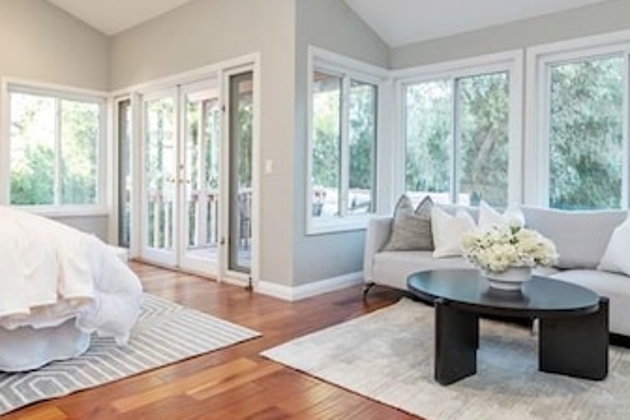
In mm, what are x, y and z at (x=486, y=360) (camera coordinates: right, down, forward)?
(932, 821, 2788)

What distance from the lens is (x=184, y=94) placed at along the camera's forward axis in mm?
5029

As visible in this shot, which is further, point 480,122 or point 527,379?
point 480,122

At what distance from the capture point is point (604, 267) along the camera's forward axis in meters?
3.43

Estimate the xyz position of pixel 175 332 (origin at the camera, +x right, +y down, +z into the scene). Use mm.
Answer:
(-925, 785, 3093)

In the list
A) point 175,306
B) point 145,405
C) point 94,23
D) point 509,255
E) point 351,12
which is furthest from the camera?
point 94,23

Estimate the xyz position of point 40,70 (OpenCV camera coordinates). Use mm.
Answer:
(-3203, -1635, 5199)

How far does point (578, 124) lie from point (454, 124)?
3.44 feet

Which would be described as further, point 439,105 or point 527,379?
point 439,105

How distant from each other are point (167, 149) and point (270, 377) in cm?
353

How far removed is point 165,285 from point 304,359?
2.18 m

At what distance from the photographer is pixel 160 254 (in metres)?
5.45

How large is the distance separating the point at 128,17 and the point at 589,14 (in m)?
4.64

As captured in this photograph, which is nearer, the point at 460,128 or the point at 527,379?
the point at 527,379

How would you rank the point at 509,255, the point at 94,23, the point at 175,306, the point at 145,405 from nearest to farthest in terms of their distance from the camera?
1. the point at 145,405
2. the point at 509,255
3. the point at 175,306
4. the point at 94,23

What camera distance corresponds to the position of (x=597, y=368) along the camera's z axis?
2.58 meters

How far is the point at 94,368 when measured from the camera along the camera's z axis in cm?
250

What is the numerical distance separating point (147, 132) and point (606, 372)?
4.92 metres

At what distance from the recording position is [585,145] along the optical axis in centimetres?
417

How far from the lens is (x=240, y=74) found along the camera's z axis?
4.44 m

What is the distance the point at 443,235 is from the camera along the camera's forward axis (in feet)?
12.9

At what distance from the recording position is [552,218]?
3867mm

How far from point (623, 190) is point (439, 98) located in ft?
5.85
